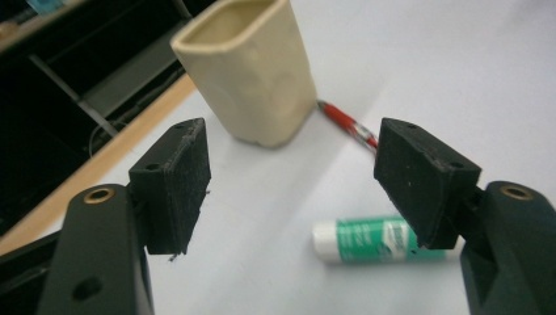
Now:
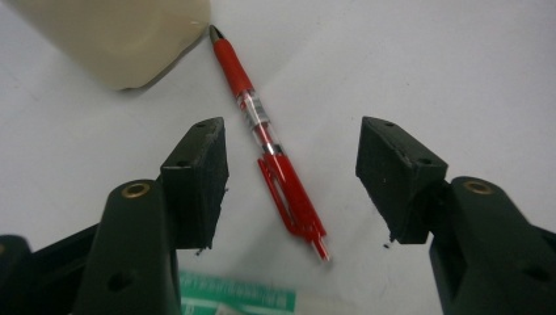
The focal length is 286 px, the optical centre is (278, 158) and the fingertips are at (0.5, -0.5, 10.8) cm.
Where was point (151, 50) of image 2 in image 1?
[293, 115]
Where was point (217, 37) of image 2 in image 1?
[323, 105]
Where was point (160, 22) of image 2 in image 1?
[297, 98]
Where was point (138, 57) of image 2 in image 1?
[287, 119]
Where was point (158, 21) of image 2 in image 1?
[296, 97]
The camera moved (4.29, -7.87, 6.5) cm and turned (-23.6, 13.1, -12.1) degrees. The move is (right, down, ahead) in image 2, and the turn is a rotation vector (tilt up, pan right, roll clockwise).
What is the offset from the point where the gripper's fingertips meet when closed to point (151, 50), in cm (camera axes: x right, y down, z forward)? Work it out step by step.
In image 1: (293, 115)
Lens distortion: small
Without the rotation = (293, 115) rotated by (23.6, -13.1, 12.1) degrees = (248, -25)
Parallax in x = 248 − 151 = 97 px
Pixels from centre = 248 − 278 = -30 px
Depth = (focal length × move right − pixels from centre × move ahead) ÷ parallax = (286 × 4.29 − (-30) × 6.5) ÷ 97 = (1226.94 − (-195)) ÷ 97 = 1421.94 ÷ 97 = 14.7 cm
Right of the camera = (x − centre x) × depth ÷ focal length = (151 − 278) × 14.7 ÷ 286 = -6.5 cm
Down from the camera = (y − centre y) × depth ÷ focal length = (50 − 158) × 14.7 ÷ 286 = -5.6 cm
From the fingertips = (right, down, depth) − fingertips = (-6.5, -5.6, 14.7) − (0.5, -0.5, 10.8) = (-7.0, -5.1, 3.9) cm
If I closed now, would that point be between the fingertips? no
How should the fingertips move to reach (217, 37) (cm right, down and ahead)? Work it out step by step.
In image 1: (323, 105)
Lens distortion: small
Without the rotation = (323, 105) rotated by (23.6, -13.1, 12.1) degrees = (285, -27)
Parallax in x = 285 − 217 = 68 px
Pixels from centre = 285 − 278 = 7 px
Depth = (focal length × move right − pixels from centre × move ahead) ÷ parallax = (286 × 4.29 − 7 × 6.5) ÷ 68 = (1226.94 − 45.5) ÷ 68 = 1181.44 ÷ 68 = 17.4 cm
Right of the camera = (x − centre x) × depth ÷ focal length = (217 − 278) × 17.4 ÷ 286 = -3.7 cm
Down from the camera = (y − centre y) × depth ÷ focal length = (37 − 158) × 17.4 ÷ 286 = -7.4 cm
From the fingertips = (right, down, depth) − fingertips = (-3.7, -7.4, 17.4) − (0.5, -0.5, 10.8) = (-4.2, -6.9, 6.6) cm
If I closed now, would that point be between the fingertips? no
